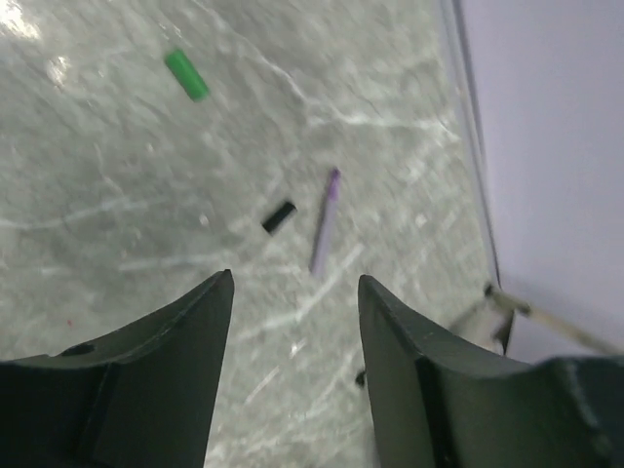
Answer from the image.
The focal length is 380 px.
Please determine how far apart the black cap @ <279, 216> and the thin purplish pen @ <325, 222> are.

2.0 in.

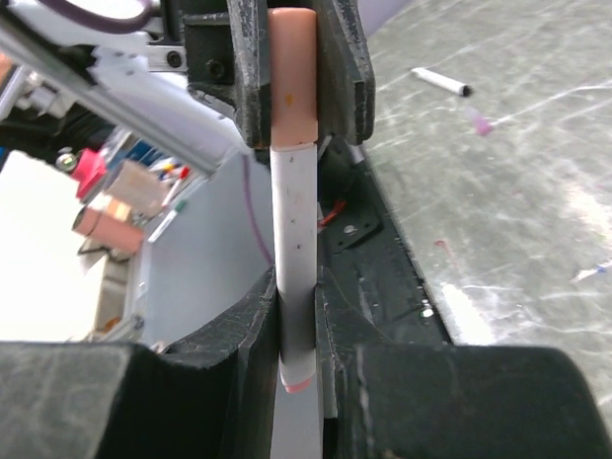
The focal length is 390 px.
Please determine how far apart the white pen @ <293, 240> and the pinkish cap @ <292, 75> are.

1.8 in.

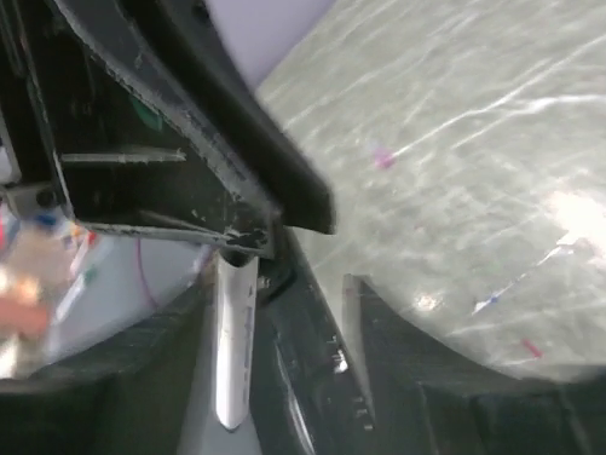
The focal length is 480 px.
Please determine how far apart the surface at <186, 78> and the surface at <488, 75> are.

15.6 in.

